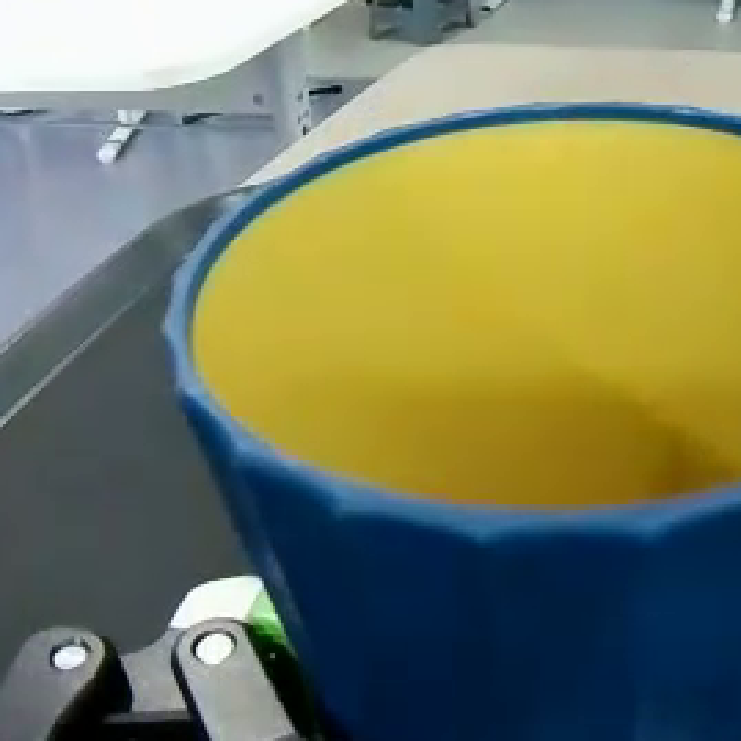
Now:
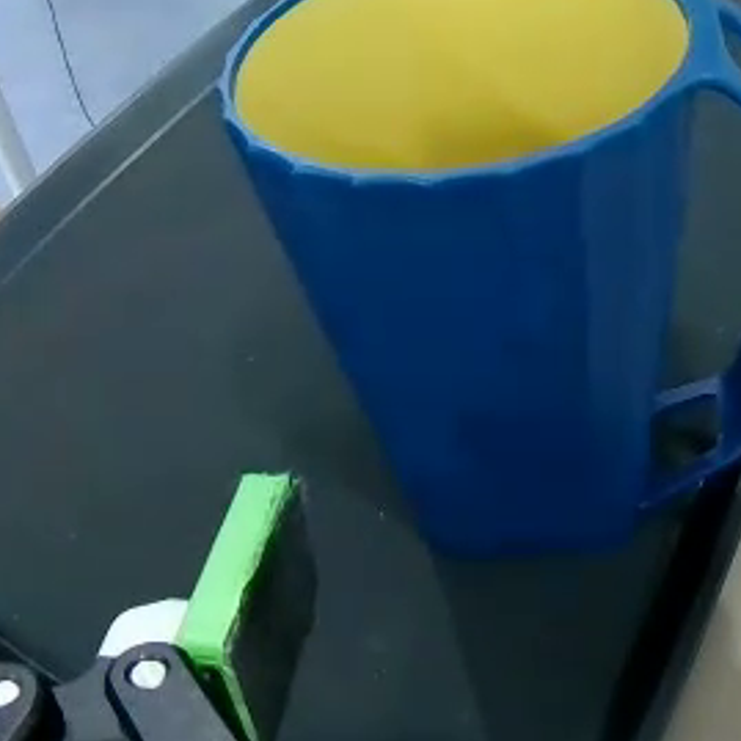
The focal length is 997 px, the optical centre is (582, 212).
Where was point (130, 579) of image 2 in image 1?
out of view
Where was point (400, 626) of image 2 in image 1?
out of view
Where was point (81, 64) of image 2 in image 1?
out of view
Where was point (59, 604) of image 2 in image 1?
out of view
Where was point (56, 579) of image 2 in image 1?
out of view
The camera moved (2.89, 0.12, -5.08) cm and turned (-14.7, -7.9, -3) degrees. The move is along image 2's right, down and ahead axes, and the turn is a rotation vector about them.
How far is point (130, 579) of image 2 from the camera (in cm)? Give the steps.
Same point in image 1: out of view, so can't triangulate
Depth ~ 21.3 cm
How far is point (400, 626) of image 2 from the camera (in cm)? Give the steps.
Same point in image 1: out of view, so can't triangulate
Depth ~ 20.4 cm
